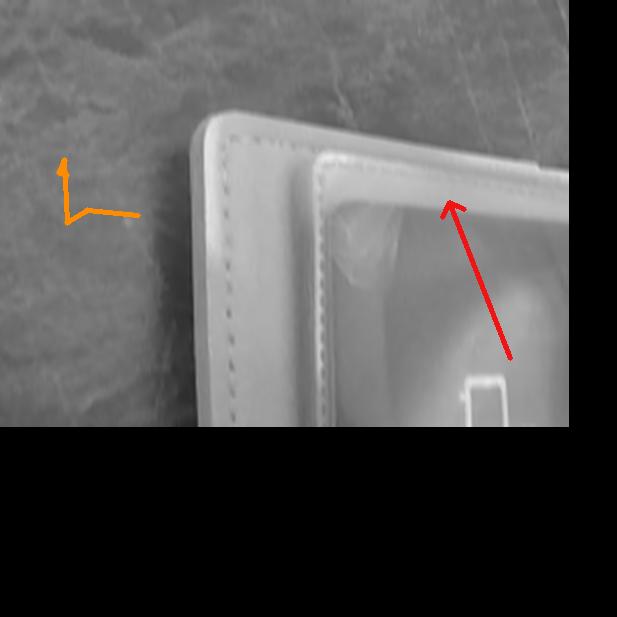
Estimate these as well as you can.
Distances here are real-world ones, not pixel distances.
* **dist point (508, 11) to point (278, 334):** 7.4 cm
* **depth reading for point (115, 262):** 9.7 cm
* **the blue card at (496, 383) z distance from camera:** 10.1 cm
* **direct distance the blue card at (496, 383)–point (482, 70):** 5.3 cm
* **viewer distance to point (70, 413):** 9.1 cm
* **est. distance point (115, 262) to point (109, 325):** 0.8 cm
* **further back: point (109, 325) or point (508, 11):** point (508, 11)
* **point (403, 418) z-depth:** 9.4 cm
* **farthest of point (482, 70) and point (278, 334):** point (482, 70)
